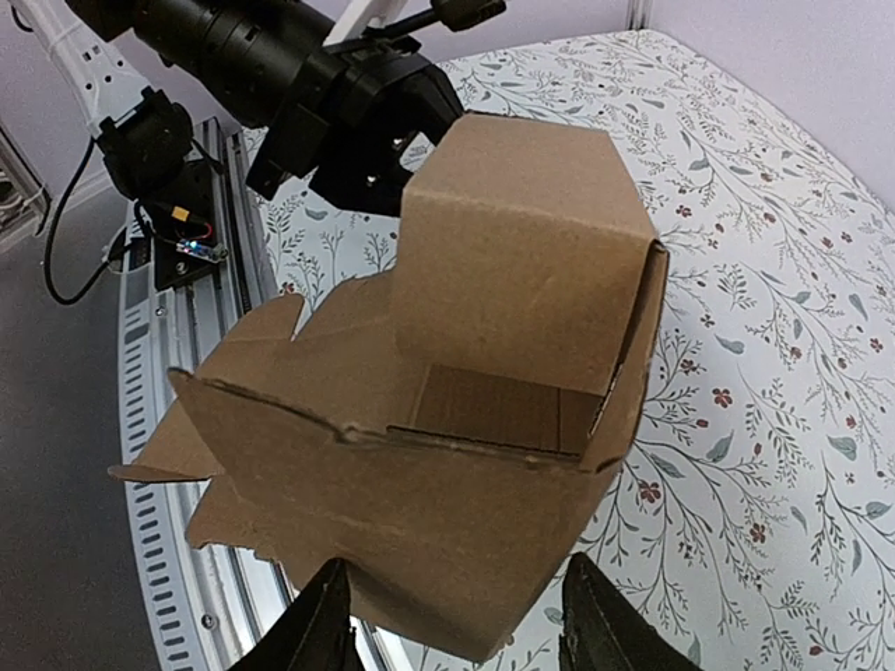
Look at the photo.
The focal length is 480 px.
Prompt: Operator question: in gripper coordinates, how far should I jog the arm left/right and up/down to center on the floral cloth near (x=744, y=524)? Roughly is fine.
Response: The in-plane displacement from the gripper axis to the floral cloth near (x=744, y=524) amounts to 20 cm right and 14 cm down.

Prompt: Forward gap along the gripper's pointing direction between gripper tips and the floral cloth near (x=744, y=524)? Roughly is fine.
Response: The floral cloth near (x=744, y=524) lies ahead of the gripper tips, along the gripper axis, by 12 cm.

